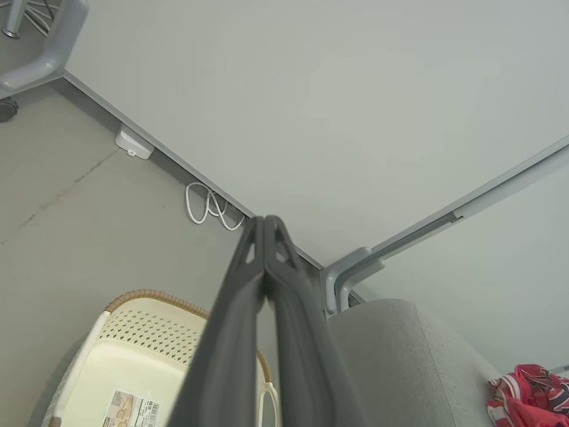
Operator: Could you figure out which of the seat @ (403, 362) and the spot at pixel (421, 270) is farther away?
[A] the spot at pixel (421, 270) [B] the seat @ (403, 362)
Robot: A
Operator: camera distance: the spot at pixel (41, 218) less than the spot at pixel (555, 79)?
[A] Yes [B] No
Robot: A
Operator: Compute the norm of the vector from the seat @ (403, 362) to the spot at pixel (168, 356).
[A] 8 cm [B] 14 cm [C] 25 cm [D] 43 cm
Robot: D
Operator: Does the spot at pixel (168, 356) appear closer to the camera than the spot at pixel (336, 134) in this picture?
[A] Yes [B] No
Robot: A
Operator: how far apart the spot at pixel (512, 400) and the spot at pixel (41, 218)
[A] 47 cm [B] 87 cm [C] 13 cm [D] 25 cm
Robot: B
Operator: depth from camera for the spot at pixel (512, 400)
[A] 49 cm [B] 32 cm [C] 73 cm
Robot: A
